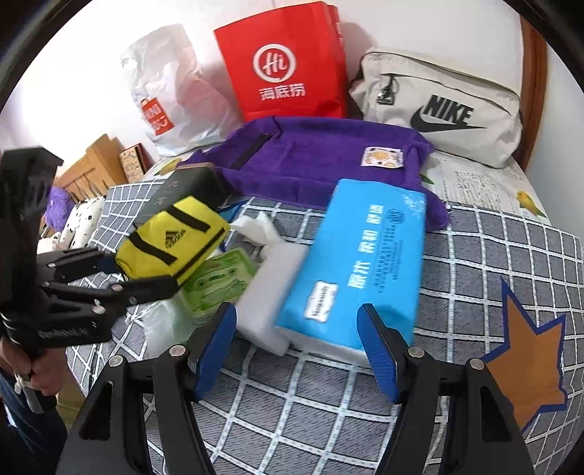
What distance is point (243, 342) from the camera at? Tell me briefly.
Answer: Depth: 18.4cm.
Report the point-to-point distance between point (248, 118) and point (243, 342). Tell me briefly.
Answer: 46.9cm
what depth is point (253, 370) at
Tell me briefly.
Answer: That's 16.9cm.
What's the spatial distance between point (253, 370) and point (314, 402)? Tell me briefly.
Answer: Close to 5.9cm.
